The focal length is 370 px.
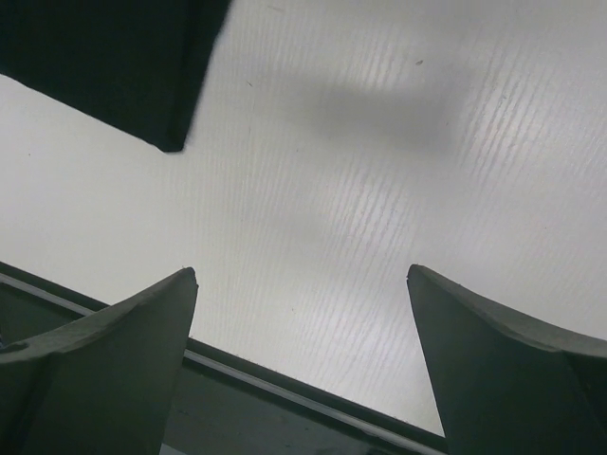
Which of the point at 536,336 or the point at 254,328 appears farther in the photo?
the point at 254,328

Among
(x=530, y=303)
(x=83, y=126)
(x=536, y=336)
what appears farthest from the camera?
(x=83, y=126)

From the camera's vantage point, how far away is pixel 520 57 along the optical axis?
0.594ft

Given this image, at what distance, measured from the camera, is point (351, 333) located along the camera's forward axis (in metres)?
0.28

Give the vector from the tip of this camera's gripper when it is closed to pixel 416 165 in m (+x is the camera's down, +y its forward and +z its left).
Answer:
(-0.057, 0.067, -0.067)

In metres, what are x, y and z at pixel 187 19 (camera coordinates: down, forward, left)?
(-0.122, 0.209, 0.067)

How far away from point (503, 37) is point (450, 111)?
4.0 centimetres

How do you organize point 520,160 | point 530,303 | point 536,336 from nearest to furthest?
1. point 536,336
2. point 520,160
3. point 530,303

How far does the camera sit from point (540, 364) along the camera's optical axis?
67 mm

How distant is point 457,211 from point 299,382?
196mm

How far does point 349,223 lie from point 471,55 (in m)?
0.12

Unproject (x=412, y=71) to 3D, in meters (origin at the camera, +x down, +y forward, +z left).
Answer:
(-0.086, 0.197, -0.057)

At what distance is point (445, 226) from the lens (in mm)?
226

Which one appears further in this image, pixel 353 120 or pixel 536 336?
pixel 353 120

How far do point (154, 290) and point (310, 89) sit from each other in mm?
150

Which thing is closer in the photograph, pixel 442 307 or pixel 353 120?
pixel 442 307

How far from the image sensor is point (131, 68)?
232 mm

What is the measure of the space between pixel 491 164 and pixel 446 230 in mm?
46

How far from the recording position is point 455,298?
10.6 cm

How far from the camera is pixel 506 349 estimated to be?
7.8 cm

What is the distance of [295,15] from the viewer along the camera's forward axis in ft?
0.66

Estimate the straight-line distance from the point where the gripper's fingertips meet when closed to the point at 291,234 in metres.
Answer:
0.11

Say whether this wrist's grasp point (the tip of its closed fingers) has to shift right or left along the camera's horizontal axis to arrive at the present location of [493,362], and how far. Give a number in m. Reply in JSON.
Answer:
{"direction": "right", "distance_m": 0.045}

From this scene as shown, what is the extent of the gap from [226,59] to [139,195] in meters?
0.12

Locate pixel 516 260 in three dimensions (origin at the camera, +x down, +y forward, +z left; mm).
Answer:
(17, 222, -128)

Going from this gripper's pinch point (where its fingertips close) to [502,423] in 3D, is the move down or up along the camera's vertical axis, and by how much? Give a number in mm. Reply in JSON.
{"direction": "down", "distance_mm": 25}

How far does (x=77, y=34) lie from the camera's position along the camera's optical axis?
23.3 cm
